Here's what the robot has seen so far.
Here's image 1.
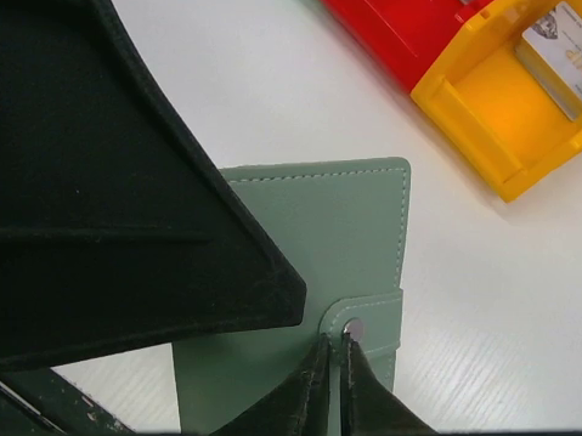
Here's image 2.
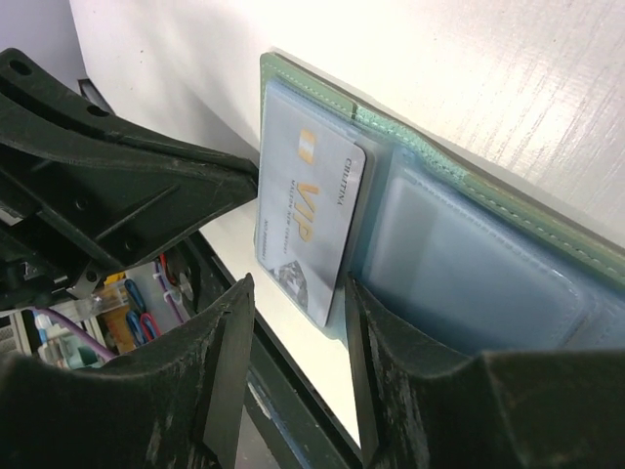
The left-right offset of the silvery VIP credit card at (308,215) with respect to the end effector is 3 millimetres right.
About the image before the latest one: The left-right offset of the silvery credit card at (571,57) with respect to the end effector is 193 millimetres right.
